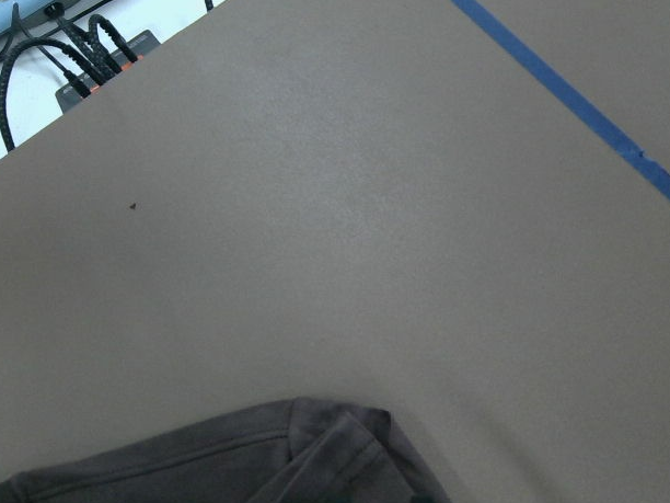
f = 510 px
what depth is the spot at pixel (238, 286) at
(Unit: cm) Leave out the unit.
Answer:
25.4
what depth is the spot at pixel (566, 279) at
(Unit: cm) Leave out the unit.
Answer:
23.5
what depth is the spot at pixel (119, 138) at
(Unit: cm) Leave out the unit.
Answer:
28.9
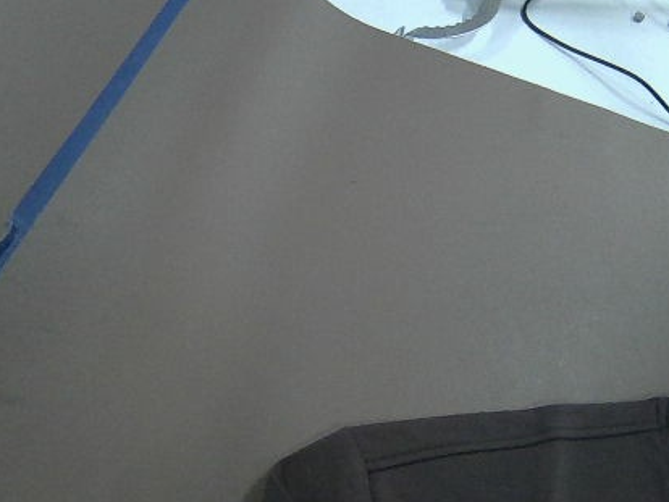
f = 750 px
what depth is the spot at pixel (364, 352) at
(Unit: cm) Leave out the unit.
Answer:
30.0
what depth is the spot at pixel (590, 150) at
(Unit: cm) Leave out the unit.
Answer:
40.3
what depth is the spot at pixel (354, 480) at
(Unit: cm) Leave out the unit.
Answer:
26.6
